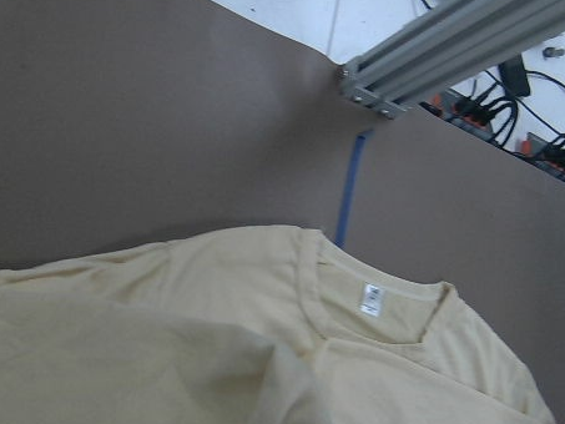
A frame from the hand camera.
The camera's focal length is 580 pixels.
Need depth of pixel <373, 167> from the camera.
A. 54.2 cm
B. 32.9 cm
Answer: A
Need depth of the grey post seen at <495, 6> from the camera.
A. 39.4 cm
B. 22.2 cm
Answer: A
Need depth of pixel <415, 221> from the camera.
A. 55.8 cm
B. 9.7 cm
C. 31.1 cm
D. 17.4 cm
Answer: A
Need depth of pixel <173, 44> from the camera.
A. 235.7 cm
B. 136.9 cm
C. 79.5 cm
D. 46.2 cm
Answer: D
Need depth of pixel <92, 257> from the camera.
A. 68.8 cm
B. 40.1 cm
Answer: B
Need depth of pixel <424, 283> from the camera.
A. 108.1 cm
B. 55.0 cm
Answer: B
